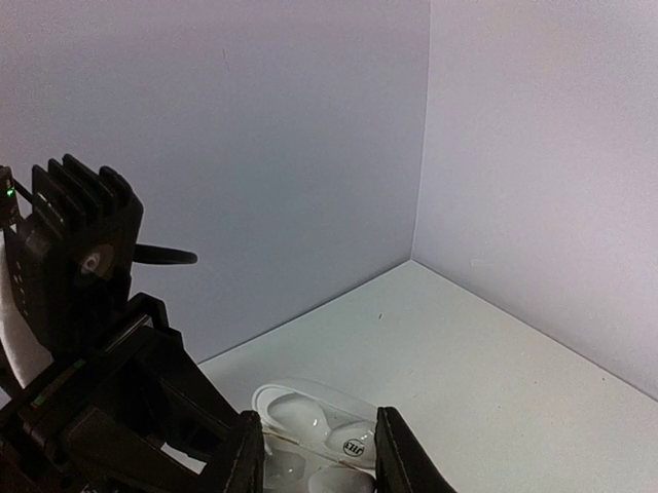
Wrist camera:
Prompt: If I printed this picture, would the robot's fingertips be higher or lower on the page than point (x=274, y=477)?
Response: higher

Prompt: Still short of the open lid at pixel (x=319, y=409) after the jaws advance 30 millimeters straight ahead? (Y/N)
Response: N

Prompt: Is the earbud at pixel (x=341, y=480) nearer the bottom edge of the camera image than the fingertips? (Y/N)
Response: Y

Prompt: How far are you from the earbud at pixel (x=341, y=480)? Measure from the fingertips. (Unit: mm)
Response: 25

